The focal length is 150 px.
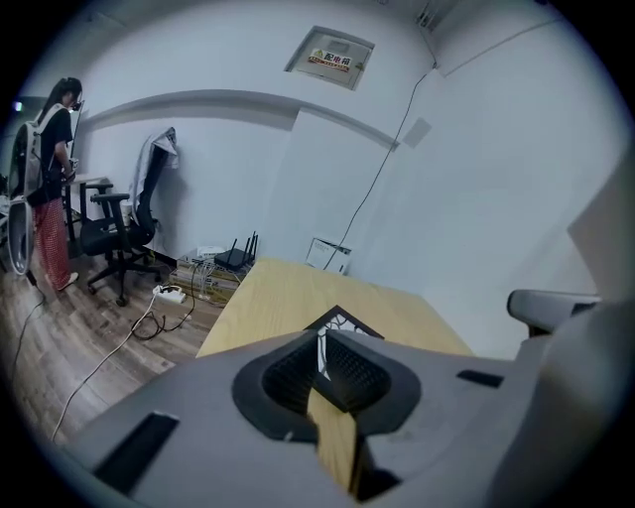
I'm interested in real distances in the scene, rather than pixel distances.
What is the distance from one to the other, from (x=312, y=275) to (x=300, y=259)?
2.223ft

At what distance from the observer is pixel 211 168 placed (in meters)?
0.82

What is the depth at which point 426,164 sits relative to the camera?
2.083ft

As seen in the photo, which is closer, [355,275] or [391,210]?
[391,210]

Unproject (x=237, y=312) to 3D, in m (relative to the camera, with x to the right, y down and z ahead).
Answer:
(-0.119, 0.086, 0.194)

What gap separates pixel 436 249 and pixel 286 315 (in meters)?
0.60

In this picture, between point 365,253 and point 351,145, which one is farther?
point 365,253

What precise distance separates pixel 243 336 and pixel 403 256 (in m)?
0.74

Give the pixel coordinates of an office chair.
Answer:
(120, 233)

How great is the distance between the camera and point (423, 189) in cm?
64.0

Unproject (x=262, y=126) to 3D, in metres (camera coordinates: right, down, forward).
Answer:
(-0.370, -0.829, 0.768)

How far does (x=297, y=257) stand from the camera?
1.04m

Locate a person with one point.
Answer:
(51, 190)

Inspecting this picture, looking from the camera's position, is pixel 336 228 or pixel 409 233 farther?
pixel 336 228

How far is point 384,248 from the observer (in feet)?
2.80

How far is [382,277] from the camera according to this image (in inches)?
31.57

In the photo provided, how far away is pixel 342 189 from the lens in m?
0.89

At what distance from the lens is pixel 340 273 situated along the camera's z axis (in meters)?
0.94

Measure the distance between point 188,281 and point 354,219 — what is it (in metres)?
1.14
